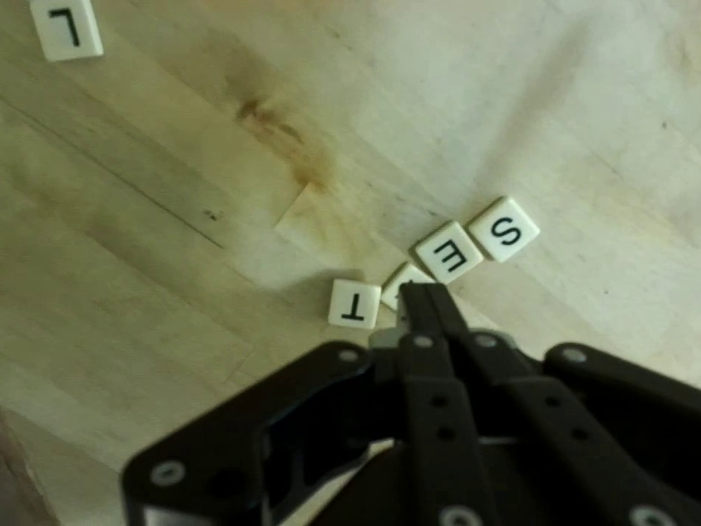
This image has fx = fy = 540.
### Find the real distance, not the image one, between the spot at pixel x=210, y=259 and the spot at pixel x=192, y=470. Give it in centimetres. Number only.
12.8

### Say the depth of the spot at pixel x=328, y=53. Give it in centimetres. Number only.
17.9

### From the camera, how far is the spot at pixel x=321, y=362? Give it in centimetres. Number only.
11.7

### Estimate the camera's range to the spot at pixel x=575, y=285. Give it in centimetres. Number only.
21.2

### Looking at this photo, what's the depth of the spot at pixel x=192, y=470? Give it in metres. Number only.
0.085

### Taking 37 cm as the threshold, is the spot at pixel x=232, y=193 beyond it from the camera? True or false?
false

